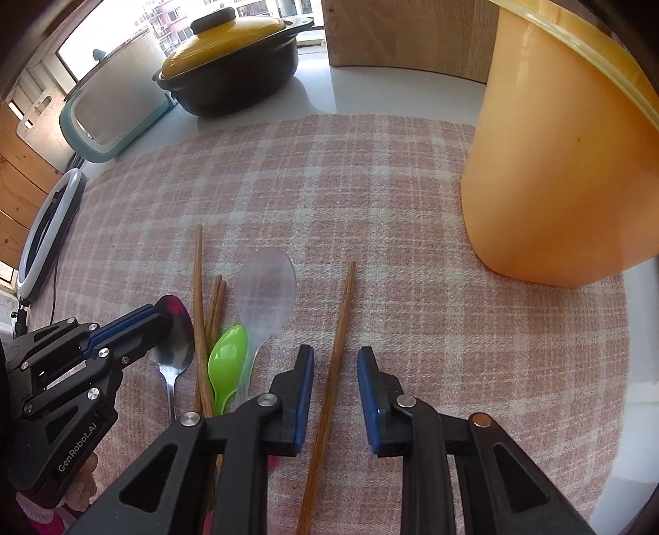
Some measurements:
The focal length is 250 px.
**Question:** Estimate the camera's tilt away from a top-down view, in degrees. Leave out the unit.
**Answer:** 22

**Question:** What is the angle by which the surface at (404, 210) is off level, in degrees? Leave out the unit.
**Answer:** 0

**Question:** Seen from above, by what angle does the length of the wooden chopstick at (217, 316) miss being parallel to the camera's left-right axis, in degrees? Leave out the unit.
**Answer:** 85

